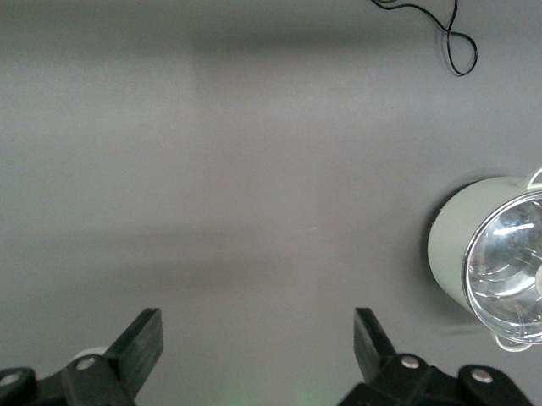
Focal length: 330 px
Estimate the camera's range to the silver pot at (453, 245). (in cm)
The camera is 53.4 centimetres from the silver pot at (453, 245).
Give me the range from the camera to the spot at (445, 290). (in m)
Roughly 0.603 metres from the viewpoint.
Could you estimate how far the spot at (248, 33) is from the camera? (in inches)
The camera is 21.4 inches from the spot at (248, 33).
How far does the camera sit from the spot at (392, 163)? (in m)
The depth is 0.589 metres.
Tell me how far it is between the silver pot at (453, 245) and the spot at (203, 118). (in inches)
Around 18.5 inches, point to point.
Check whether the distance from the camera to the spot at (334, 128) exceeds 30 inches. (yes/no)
no
